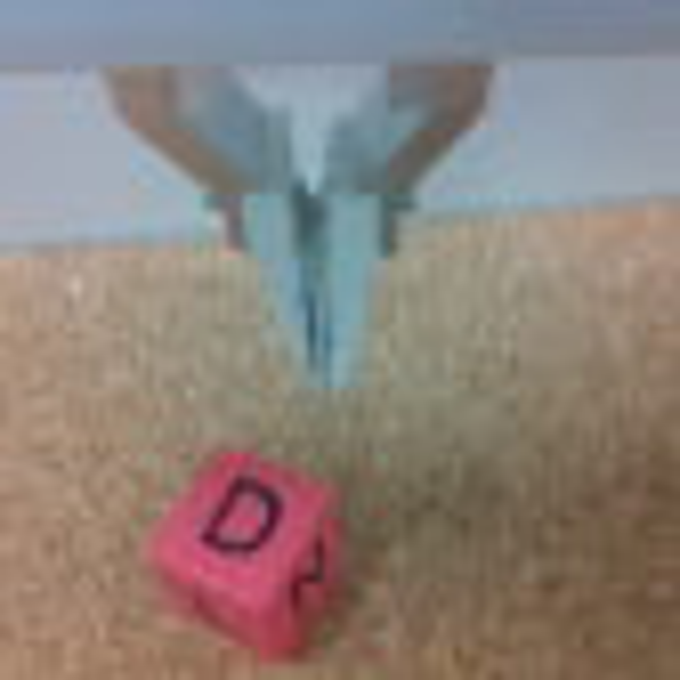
1. Which of the spot at pixel (x=659, y=586) or the spot at pixel (x=562, y=141) is the shorter distance from the camera?
the spot at pixel (x=659, y=586)
2. What's the depth of the spot at pixel (x=68, y=101) in this frame? [inches] Round it.
about 11 in
3. In this picture, how far from the camera is the spot at pixel (x=659, y=165)? [inches] Round it.
about 12 in
4. I'd like the distance from the camera to the spot at pixel (x=36, y=101). [inches] Round it.
about 11 in
5. Less than 20 in from the camera: is that where the spot at pixel (x=263, y=416) is?
yes
6. Depth to the spot at pixel (x=109, y=384), please. [inches] Round it.
about 11 in
